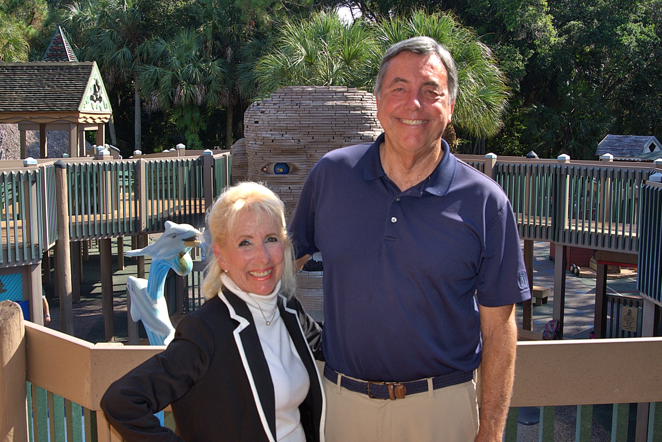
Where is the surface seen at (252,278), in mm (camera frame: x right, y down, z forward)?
(-260, 190, 2158)

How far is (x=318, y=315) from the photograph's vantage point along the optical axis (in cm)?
863

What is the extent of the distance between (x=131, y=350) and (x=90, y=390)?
0.21 metres

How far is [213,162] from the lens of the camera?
12.4 meters

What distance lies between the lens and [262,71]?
1659 centimetres

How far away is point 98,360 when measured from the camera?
2.35 metres

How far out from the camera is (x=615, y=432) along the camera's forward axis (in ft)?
8.20

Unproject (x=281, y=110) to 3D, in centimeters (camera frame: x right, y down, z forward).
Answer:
(-57, -126, 743)

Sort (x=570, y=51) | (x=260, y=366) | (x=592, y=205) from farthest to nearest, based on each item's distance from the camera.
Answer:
(x=570, y=51)
(x=592, y=205)
(x=260, y=366)

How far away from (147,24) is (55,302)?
19.5m

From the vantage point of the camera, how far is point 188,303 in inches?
497

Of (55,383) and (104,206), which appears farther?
(104,206)

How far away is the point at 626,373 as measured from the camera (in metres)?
2.41

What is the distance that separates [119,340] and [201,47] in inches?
784

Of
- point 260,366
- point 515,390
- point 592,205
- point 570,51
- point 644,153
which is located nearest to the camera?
point 260,366

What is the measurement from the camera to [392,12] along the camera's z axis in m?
28.7

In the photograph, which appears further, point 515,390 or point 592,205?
point 592,205

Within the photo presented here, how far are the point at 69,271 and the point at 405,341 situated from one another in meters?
9.30

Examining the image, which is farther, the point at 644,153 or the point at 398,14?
the point at 398,14

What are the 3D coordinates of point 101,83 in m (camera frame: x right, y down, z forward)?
(-6.54, -3.92, 18.64)

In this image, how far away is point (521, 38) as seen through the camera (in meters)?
26.5

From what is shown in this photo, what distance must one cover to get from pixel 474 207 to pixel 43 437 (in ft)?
6.24

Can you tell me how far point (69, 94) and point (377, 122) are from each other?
483 inches
